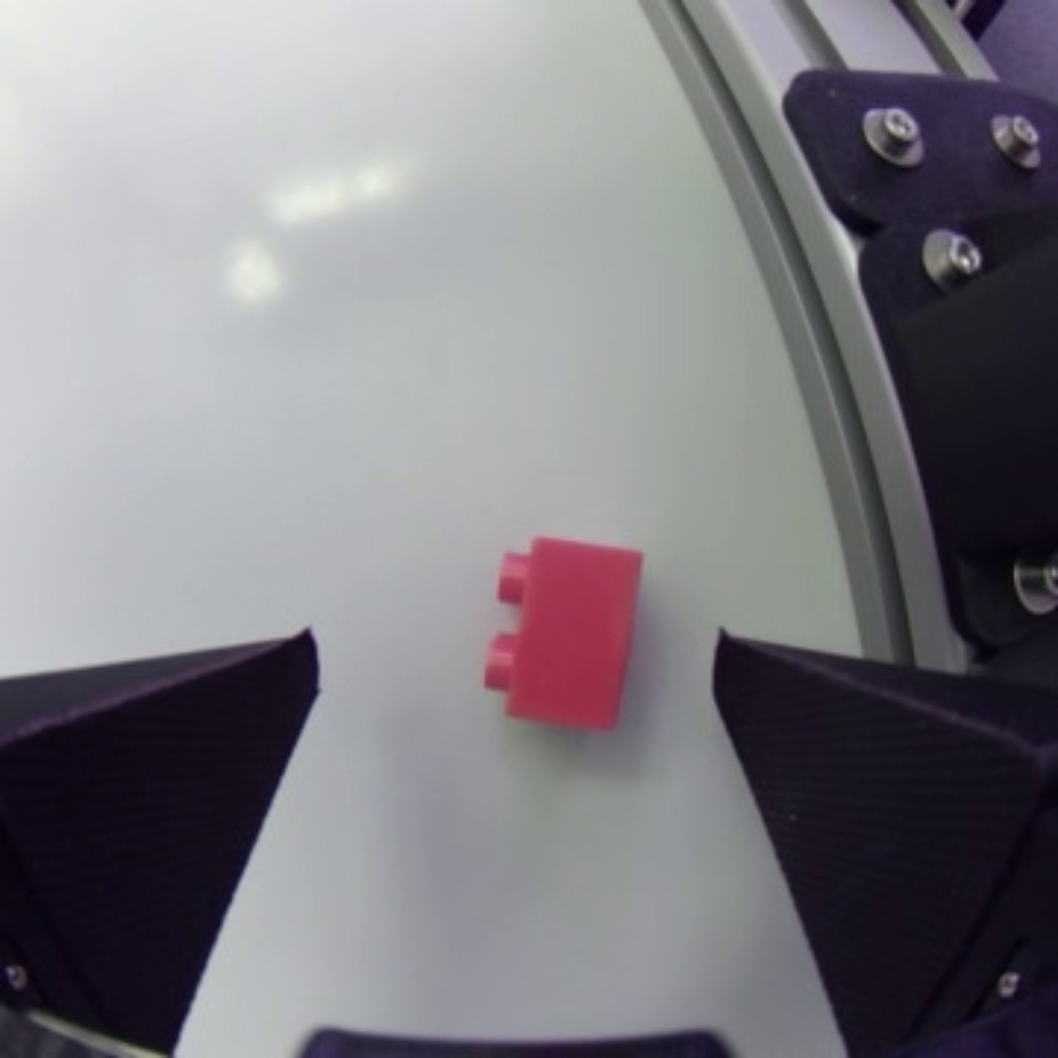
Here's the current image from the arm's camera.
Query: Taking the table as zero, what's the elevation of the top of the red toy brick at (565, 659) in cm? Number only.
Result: 3.2
